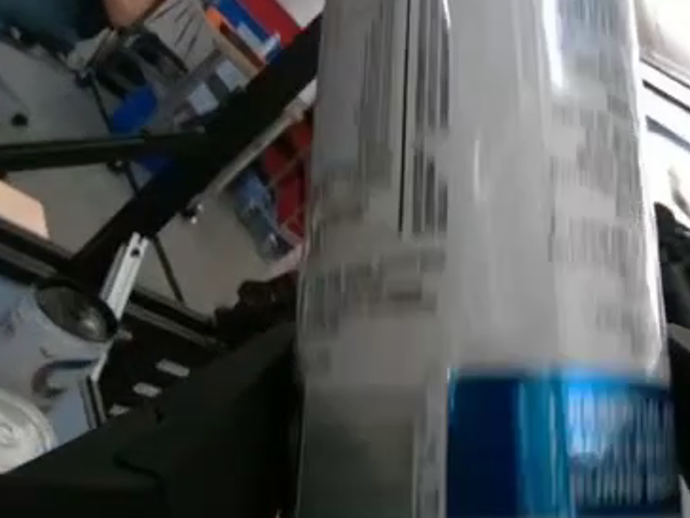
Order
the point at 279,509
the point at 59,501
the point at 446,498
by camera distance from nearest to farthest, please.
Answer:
1. the point at 59,501
2. the point at 446,498
3. the point at 279,509

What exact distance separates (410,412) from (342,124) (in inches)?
1.66

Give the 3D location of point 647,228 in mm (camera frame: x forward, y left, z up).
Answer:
(87, -46, 5)

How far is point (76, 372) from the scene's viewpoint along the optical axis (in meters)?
0.364

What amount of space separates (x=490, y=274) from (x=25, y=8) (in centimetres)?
203.2

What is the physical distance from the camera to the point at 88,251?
636 mm

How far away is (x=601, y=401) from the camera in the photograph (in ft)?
0.248

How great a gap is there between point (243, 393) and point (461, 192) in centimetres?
3.8

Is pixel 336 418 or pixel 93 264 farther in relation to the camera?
pixel 93 264

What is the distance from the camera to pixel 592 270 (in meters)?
0.079

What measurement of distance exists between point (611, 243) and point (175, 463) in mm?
61

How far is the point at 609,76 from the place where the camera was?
8.7 centimetres

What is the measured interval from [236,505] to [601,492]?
0.046m

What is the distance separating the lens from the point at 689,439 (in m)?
0.088

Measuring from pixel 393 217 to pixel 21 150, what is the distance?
57.1cm

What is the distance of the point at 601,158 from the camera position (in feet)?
0.273

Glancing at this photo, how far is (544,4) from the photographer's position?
0.280 ft

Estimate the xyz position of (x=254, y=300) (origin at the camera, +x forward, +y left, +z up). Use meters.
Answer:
(0.786, 0.109, -0.051)

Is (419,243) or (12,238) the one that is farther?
(12,238)

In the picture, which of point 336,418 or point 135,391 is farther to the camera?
point 135,391

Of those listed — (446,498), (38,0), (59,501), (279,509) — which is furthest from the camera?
(38,0)

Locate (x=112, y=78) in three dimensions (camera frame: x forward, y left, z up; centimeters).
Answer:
(328.1, 117.6, 92.7)

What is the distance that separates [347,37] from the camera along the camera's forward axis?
9.3 cm
